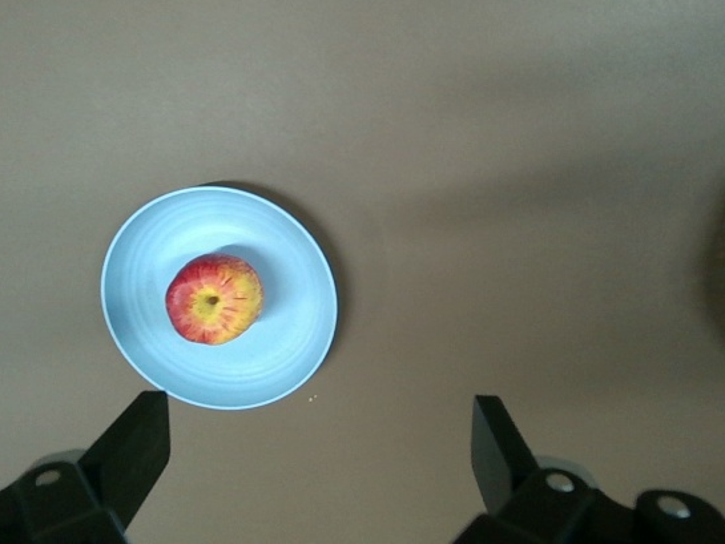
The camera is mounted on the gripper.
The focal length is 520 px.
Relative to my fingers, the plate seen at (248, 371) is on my left.
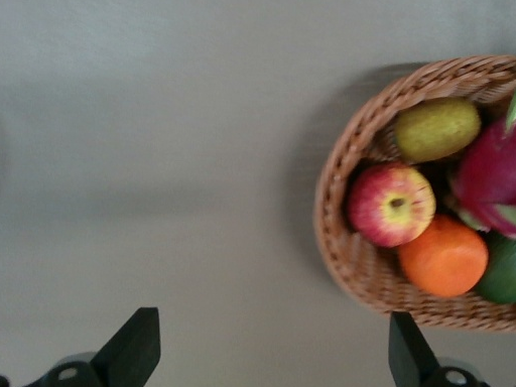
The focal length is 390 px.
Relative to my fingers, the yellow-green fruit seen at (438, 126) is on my right.
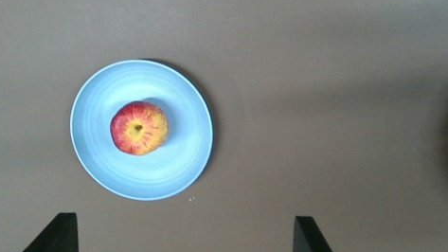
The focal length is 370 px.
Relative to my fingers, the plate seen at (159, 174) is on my left.
